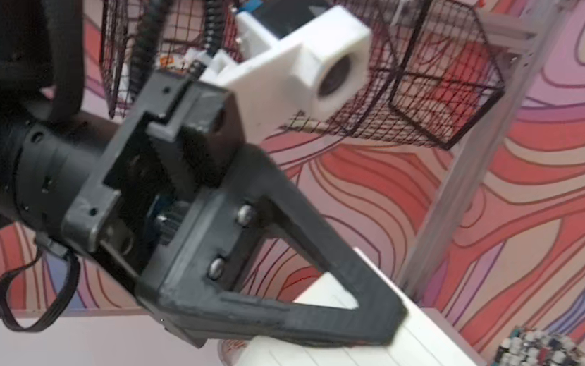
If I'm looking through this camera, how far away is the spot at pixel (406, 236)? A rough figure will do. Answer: Estimated at 80cm.
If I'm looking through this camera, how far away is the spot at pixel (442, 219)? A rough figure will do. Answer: Estimated at 79cm.
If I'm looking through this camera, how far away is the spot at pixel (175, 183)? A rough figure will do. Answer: Estimated at 18cm.
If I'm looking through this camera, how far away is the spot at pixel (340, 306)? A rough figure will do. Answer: Estimated at 17cm.
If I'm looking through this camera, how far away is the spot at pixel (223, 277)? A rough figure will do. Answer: Estimated at 17cm.
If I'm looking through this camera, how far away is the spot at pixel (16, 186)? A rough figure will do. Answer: Estimated at 19cm.
